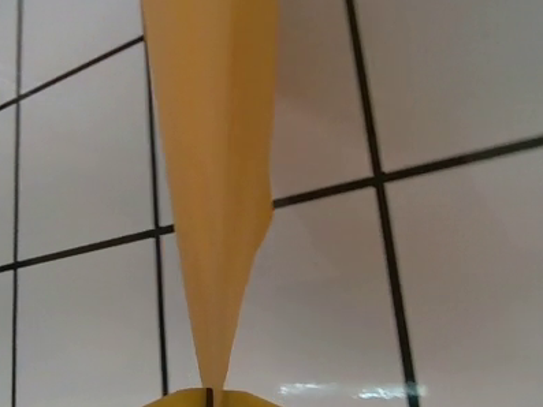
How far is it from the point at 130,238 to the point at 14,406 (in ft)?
0.369

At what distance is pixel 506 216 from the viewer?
0.175 m

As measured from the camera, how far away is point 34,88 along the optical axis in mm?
302

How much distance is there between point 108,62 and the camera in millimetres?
275

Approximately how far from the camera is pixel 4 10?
33.3 cm

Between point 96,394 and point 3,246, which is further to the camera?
point 3,246

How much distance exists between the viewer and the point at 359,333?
0.188 metres

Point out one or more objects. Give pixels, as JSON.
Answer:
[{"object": "paper plane", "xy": [207, 137]}]

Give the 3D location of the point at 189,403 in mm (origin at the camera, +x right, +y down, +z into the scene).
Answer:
(-13, 32, 83)

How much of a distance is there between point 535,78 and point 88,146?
198 mm

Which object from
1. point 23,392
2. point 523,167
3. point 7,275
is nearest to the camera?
point 523,167

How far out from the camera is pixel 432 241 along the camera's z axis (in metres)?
0.184

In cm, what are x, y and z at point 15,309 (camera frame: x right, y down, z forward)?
(-13.7, 5.7, 27.5)

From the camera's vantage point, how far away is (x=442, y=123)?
0.190 m

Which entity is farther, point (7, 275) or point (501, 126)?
point (7, 275)

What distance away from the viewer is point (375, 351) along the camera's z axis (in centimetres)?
18.5

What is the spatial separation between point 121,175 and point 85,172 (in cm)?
2.6
